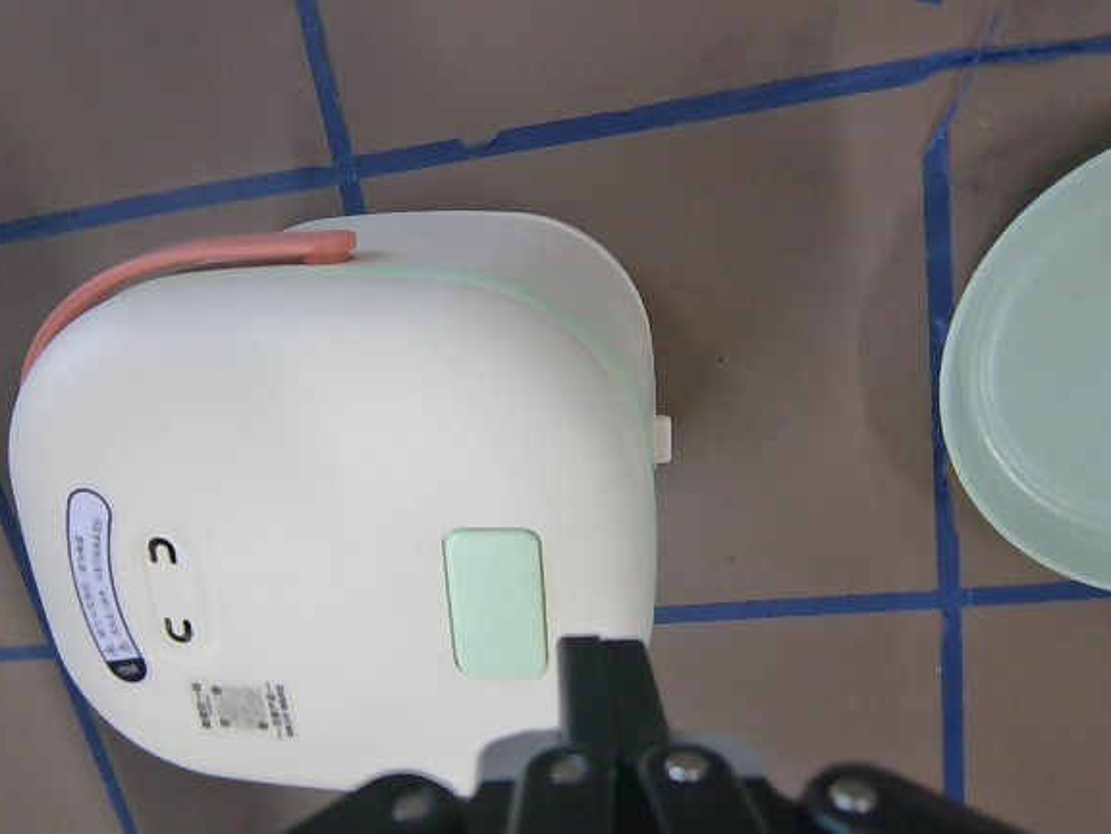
Prompt: Does the button located at column 494, row 564 measure less than 4.7 cm from side to side? Answer in JSON.
Response: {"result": true}

